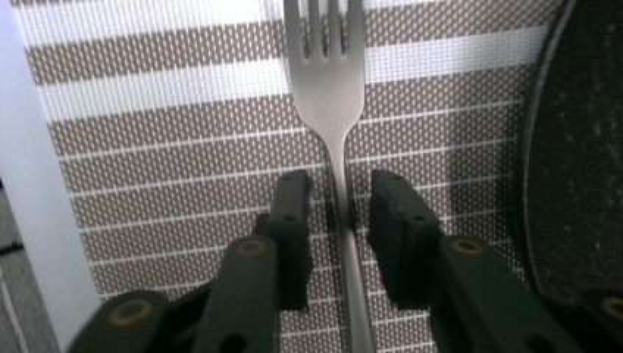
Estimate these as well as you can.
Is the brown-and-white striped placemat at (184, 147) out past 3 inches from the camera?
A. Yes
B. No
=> A. Yes
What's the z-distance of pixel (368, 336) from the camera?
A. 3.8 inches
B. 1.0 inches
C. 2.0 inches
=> A. 3.8 inches
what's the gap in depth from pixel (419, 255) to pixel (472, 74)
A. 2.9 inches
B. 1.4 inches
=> B. 1.4 inches
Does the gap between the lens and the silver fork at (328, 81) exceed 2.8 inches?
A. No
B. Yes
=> B. Yes
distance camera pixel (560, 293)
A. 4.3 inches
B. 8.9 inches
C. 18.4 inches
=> A. 4.3 inches
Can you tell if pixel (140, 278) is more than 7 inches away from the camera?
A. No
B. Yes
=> A. No
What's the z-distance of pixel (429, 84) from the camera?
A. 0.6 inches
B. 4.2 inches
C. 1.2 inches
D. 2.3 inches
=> B. 4.2 inches
